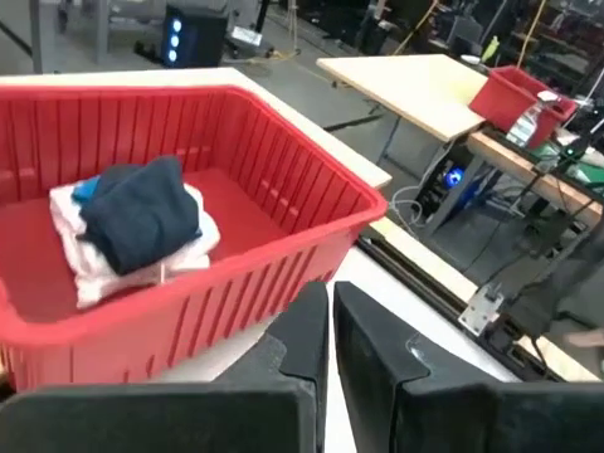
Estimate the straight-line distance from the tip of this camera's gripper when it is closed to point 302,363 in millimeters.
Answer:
46

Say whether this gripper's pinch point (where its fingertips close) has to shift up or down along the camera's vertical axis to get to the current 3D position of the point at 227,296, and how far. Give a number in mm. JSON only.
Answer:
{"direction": "down", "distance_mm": 67}

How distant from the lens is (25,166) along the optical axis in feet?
2.105

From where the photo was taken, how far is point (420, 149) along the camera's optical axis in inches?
123.62

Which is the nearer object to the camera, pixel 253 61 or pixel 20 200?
pixel 20 200

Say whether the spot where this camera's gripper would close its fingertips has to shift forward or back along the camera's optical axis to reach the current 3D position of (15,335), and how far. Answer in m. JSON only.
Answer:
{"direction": "forward", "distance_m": 0.205}

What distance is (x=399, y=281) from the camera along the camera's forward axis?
0.940 metres

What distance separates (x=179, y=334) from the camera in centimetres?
48.5

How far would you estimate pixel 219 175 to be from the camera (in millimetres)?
893

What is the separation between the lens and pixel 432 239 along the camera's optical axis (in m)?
2.434

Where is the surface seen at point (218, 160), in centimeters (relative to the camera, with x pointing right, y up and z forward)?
(-18.5, 14.5, 89.6)

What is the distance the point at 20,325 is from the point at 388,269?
0.769 meters

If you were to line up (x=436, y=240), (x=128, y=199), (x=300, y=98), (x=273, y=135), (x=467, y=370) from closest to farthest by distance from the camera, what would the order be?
(x=467, y=370)
(x=128, y=199)
(x=273, y=135)
(x=436, y=240)
(x=300, y=98)

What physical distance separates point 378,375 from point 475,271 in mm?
2468

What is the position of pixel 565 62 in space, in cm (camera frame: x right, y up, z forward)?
(243.8, 152.1, 381.3)

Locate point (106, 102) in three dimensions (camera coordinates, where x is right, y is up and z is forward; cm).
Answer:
(-32.7, 20.7, 67.0)

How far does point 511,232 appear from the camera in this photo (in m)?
2.861

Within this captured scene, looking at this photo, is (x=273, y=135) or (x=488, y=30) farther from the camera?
(x=488, y=30)

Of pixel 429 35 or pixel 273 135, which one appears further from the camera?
pixel 429 35

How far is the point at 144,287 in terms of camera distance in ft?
2.031

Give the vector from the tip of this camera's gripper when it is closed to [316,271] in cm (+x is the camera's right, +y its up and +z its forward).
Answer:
(1.6, -5.6, 58.2)

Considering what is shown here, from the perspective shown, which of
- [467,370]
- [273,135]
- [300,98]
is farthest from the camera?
[300,98]

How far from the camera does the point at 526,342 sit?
34.96 inches

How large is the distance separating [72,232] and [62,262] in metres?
0.055

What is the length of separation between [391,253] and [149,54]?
2.790 m

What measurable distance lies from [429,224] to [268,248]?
84.37 inches

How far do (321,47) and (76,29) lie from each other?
253.0cm
